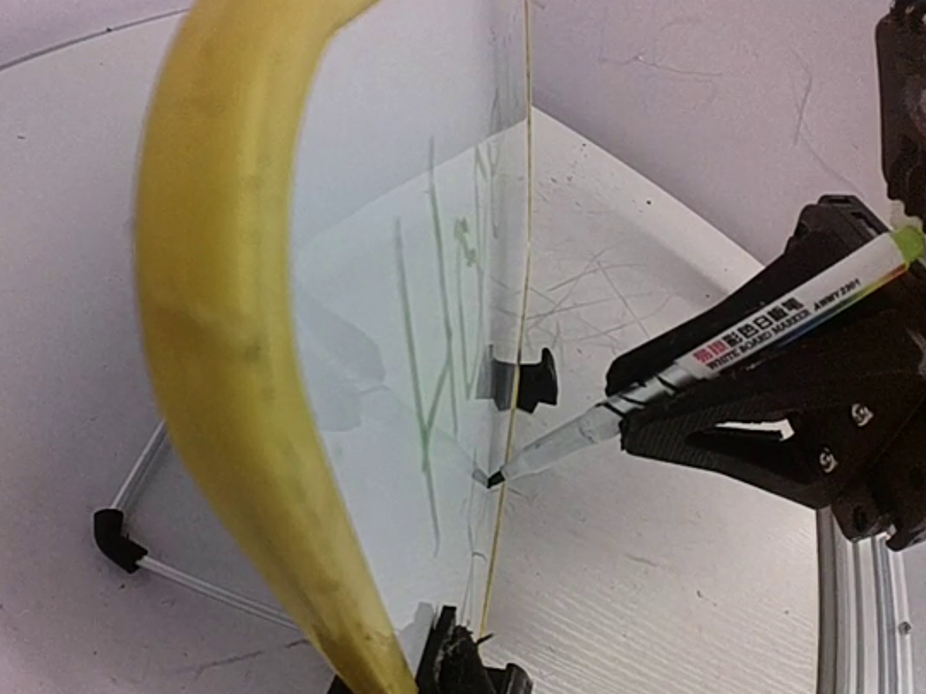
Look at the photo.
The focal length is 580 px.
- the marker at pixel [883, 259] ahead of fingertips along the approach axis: 2 in.
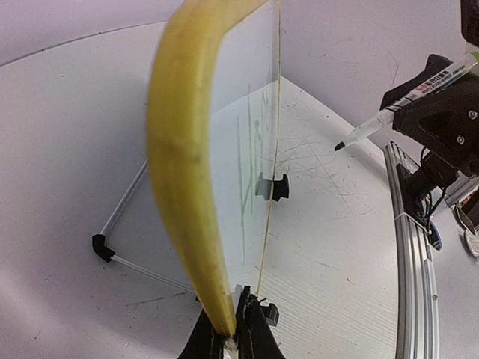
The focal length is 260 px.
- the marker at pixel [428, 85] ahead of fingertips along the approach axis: 3 in.
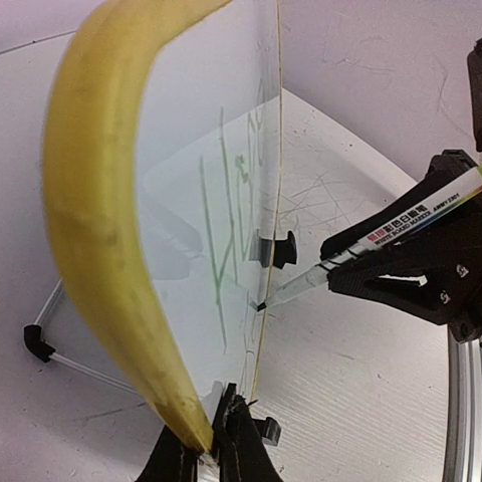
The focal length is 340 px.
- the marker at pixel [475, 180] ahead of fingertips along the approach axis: 2 in.
